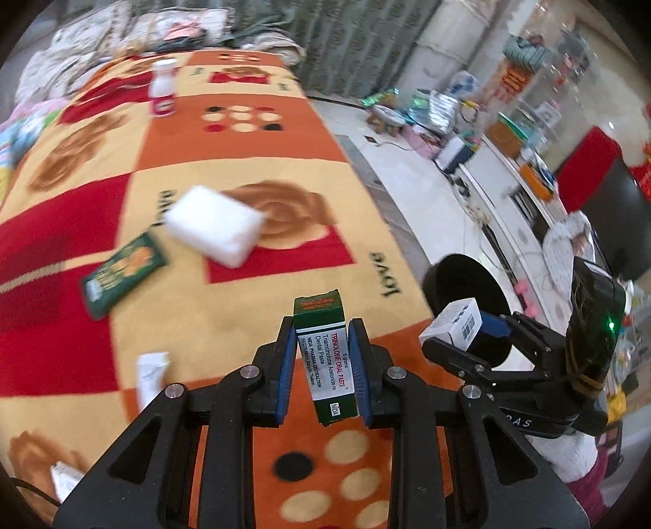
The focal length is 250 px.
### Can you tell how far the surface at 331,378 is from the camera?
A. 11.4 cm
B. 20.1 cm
A

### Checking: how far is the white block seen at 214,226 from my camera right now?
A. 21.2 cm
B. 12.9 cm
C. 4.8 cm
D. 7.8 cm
A

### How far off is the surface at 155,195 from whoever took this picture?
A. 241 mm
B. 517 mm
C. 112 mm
A

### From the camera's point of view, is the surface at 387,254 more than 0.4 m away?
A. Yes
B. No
B

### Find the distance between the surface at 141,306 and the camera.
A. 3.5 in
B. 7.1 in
B

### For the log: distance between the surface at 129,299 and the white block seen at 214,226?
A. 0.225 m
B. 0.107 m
B

